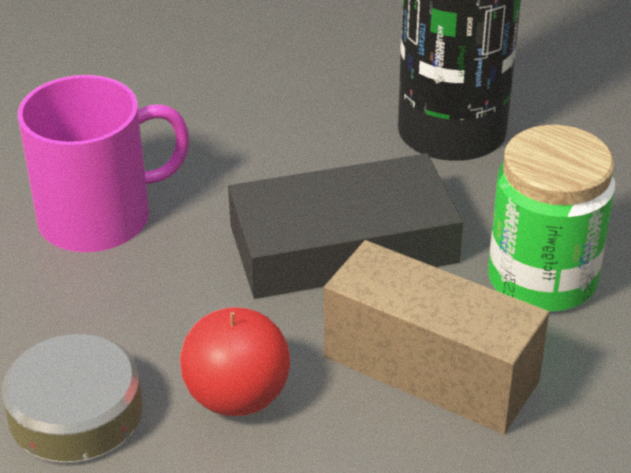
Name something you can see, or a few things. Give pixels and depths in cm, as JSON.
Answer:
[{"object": "box", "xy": [434, 335], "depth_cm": 85.2}, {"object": "mug", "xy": [95, 173], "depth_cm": 96.0}]

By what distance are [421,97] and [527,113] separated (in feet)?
0.39

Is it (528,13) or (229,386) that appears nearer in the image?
(229,386)

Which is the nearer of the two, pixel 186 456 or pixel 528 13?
pixel 186 456

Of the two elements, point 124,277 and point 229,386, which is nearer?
point 229,386

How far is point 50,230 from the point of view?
100.3 centimetres

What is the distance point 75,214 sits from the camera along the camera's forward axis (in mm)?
981

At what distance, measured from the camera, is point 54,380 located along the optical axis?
861 millimetres

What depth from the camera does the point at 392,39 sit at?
121.7cm

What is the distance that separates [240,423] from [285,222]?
15.8cm

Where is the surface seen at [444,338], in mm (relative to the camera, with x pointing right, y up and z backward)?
(79, -63, -848)

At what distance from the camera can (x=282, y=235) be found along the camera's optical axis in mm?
957

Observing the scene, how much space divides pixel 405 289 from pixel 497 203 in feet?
0.33

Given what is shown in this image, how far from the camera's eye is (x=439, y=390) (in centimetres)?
87.9

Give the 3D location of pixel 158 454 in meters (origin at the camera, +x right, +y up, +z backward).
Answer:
(-0.097, -0.136, -0.861)

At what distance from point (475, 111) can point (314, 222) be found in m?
0.17

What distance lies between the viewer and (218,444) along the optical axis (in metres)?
0.87

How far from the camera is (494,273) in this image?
0.96m
